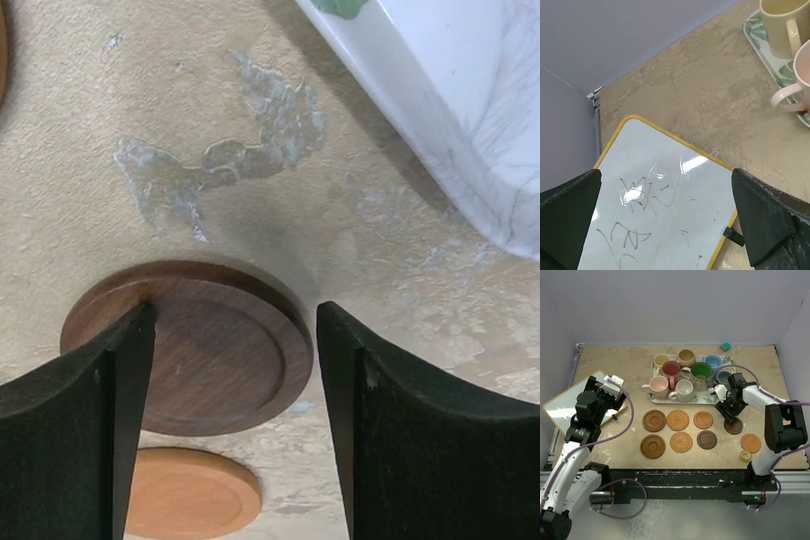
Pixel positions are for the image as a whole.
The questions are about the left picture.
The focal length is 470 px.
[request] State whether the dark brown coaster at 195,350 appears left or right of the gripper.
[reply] Confirmed: left.
